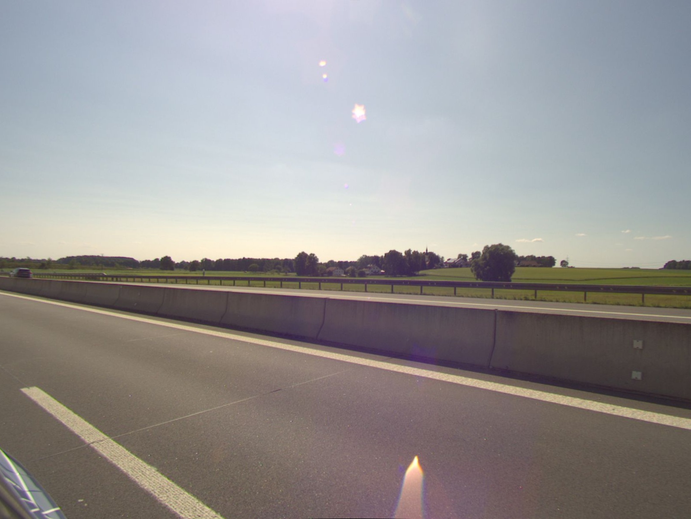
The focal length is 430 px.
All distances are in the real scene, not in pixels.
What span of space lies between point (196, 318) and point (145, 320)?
6.10 feet

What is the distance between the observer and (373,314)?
7.53 m

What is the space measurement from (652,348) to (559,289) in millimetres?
14207

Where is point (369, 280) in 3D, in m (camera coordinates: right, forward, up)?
(1.42, 24.92, -1.21)

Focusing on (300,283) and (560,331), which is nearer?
(560,331)

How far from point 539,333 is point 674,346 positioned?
1442 mm

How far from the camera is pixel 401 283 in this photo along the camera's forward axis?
76.9 feet

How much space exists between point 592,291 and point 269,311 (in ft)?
45.1

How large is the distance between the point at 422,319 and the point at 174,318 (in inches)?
320

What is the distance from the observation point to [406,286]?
23.1 m

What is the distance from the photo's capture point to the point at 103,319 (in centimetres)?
1236

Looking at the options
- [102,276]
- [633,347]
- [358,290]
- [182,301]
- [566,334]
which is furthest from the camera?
[102,276]

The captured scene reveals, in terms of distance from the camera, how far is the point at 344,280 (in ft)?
86.2

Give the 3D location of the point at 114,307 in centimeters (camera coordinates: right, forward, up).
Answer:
(-798, 1518, -162)

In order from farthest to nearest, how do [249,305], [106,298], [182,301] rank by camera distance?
[106,298] → [182,301] → [249,305]

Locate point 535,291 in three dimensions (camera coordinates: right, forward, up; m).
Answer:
(8.27, 18.49, -1.34)

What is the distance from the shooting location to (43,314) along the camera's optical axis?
14029 millimetres

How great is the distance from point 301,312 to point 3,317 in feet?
34.5

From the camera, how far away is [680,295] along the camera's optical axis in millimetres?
15134

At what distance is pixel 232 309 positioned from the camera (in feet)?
34.6

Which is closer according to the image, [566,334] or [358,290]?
[566,334]

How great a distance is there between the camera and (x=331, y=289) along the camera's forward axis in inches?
1057
